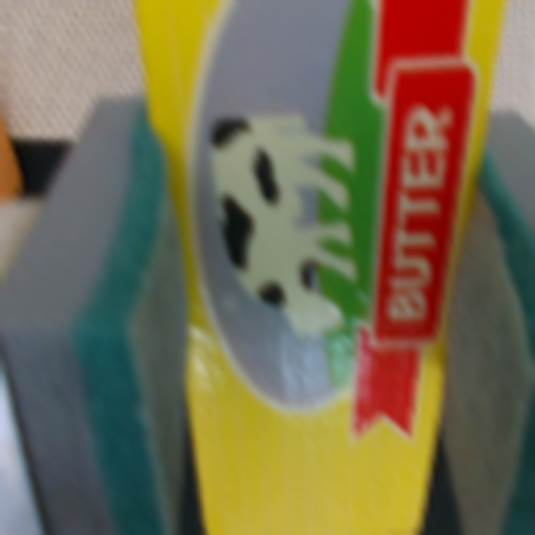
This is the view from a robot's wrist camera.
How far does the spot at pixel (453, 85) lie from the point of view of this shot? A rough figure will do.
~6 cm
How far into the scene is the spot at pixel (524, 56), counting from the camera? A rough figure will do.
~19 cm
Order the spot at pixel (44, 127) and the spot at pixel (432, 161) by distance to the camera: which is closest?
The spot at pixel (432, 161)
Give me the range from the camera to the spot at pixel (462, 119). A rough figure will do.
~7 cm
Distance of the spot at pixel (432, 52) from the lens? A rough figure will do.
~6 cm
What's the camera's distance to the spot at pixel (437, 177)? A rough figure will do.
~7 cm
